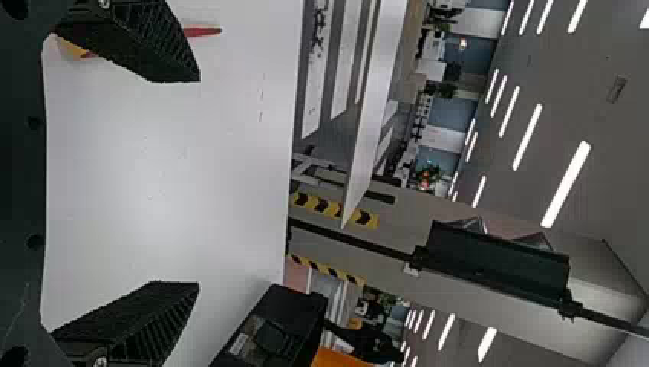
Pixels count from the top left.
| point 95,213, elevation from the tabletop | 0.0 inches |
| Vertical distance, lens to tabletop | 11.0 inches |
